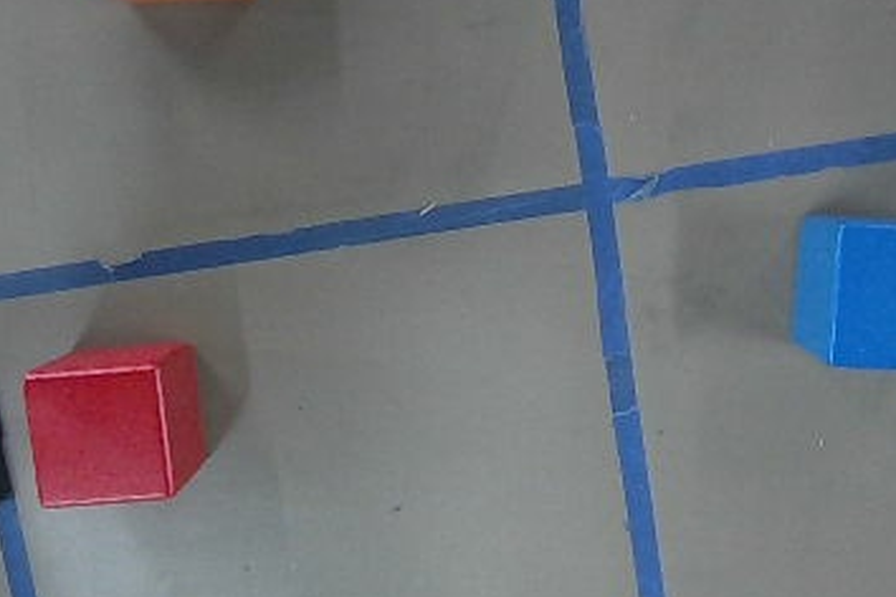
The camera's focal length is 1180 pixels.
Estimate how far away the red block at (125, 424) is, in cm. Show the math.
Real size: about 6.3 cm
Opposite edges: (30, 432), (202, 418)
Apparent size = sqrt((202 - 30)^2 + (432 - 418)^2) = 173 px
Distance from the camera = focal length * real size / apparent size = 1180 * 6.3 / 173 = 43.0 cm
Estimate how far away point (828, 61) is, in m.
0.429
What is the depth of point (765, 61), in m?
0.430
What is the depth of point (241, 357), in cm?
45.3
